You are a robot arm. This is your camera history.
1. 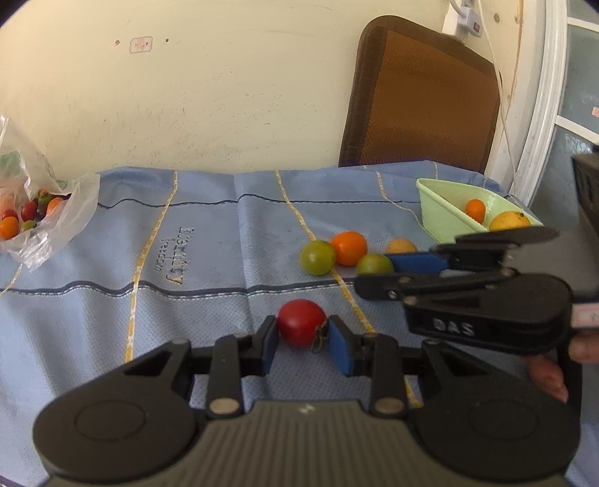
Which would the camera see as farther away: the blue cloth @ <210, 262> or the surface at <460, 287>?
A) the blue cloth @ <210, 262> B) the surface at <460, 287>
A

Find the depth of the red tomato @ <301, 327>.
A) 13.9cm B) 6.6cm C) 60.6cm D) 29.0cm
A

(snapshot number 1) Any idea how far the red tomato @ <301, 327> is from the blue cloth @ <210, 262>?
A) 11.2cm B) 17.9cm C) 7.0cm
A

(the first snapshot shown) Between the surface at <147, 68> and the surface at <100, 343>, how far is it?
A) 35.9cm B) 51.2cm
A

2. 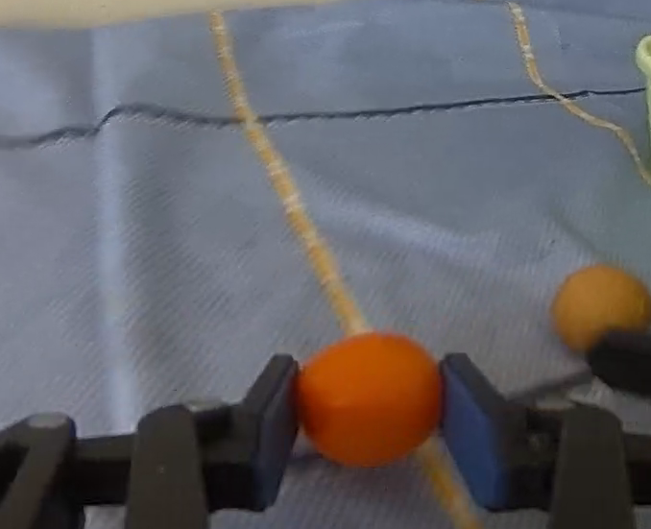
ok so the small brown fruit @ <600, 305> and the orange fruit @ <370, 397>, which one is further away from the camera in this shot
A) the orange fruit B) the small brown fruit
B

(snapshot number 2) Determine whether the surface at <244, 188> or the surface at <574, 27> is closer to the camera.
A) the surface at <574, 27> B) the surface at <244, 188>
B

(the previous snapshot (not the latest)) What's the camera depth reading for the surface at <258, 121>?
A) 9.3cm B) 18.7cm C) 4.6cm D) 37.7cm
D

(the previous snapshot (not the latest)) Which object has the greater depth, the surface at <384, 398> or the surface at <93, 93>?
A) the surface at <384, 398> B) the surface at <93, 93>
B

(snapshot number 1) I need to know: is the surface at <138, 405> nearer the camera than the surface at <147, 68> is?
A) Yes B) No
A

